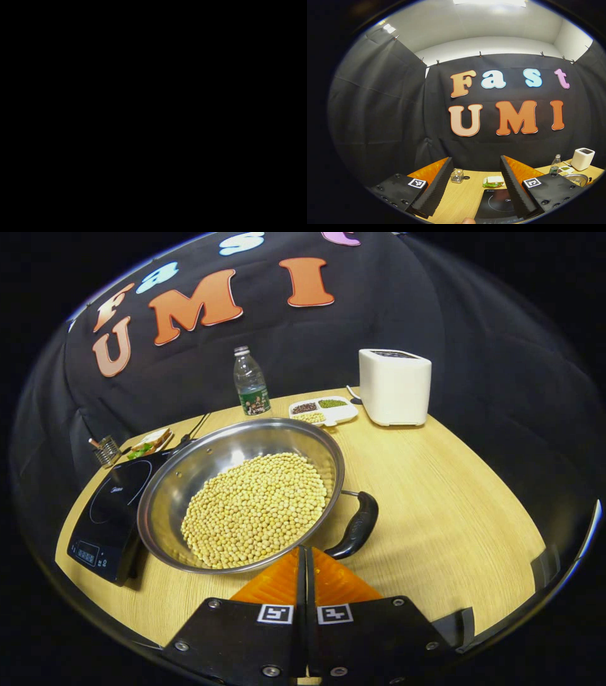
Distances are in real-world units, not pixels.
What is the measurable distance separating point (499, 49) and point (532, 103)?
96.1 centimetres

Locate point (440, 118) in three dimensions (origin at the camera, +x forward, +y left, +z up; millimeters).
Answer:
(988, 159, -78)

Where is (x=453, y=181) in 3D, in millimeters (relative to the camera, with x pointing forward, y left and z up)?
(512, 49, -525)

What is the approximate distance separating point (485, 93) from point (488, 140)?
0.464 m

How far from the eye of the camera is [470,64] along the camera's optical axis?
989 mm

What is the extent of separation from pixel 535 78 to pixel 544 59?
40.5cm

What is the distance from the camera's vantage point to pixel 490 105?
80.3cm

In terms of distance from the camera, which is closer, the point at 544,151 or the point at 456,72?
the point at 544,151

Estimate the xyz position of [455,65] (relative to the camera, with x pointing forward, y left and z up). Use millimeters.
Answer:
(1066, 34, 613)

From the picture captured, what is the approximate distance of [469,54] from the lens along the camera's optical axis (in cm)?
106.3

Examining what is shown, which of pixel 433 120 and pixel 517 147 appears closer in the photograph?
pixel 517 147

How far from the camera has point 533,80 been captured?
0.674 metres

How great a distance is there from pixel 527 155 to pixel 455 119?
738 millimetres

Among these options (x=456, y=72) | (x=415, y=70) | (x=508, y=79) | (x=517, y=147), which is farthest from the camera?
(x=456, y=72)

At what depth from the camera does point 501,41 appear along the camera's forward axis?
1091mm

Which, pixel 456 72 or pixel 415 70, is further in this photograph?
pixel 456 72

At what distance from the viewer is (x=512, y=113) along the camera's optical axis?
71.1 centimetres

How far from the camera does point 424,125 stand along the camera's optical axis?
3.130ft

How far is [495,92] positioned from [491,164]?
0.718 metres

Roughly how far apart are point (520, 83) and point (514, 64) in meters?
0.265

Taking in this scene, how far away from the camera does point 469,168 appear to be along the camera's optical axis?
790mm

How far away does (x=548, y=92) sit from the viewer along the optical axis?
602mm

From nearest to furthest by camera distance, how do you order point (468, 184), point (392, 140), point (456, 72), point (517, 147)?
point (468, 184) < point (392, 140) < point (517, 147) < point (456, 72)
